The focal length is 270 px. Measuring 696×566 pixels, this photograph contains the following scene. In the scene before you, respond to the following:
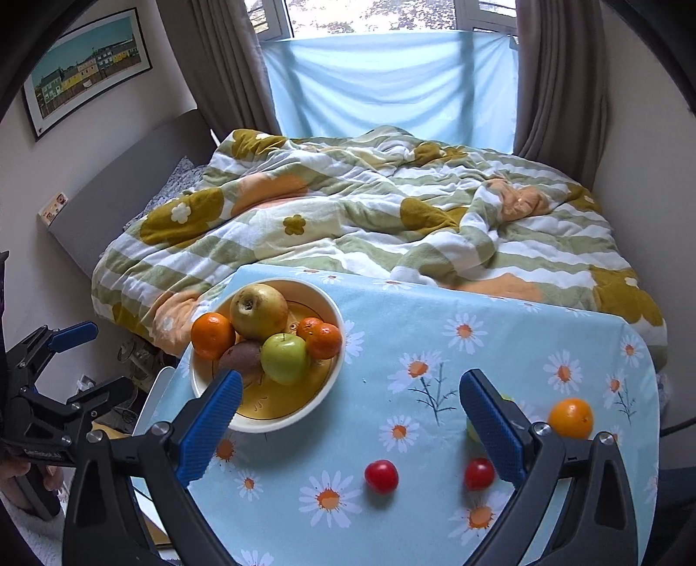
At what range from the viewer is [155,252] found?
72.7 cm

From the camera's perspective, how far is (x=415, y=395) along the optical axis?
0.265 m

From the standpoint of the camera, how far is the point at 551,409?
8.54 inches

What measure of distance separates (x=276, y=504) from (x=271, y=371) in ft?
0.482

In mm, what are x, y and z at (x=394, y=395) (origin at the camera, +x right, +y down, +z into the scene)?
(49, 104, 268)

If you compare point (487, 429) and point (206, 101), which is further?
point (206, 101)

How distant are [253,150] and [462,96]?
3.390 feet

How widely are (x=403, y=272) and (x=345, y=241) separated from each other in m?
0.233

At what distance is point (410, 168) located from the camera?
92.0cm

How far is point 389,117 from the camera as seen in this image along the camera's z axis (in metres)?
1.166

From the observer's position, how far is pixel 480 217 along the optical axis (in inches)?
23.87

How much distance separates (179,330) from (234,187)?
486 mm

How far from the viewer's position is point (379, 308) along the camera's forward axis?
1.112ft

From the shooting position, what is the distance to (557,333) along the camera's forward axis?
26.9 cm

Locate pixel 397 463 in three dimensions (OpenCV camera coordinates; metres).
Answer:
(0.048, 0.162, 0.224)

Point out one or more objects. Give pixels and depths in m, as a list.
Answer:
- flowered duvet (348, 209): 0.718 m

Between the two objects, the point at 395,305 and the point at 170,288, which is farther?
the point at 170,288

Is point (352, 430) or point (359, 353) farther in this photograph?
point (359, 353)
